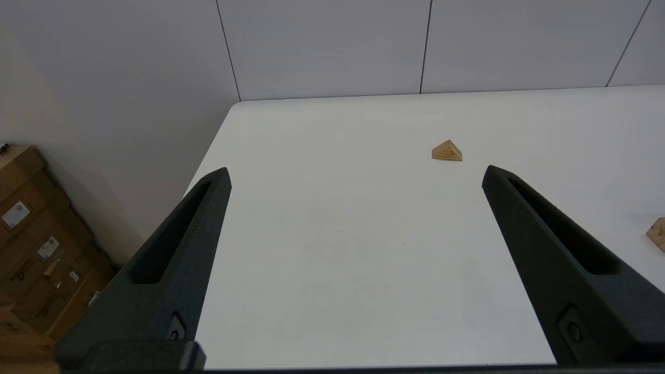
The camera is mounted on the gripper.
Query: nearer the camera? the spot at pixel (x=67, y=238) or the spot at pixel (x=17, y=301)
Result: spot at pixel (x=17, y=301)
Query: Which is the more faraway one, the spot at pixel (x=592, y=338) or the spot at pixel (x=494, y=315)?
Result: spot at pixel (x=494, y=315)
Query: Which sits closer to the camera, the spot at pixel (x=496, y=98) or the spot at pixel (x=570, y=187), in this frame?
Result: spot at pixel (x=570, y=187)
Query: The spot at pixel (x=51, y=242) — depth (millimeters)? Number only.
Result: 950
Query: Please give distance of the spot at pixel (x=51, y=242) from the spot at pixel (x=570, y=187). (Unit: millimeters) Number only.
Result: 1258
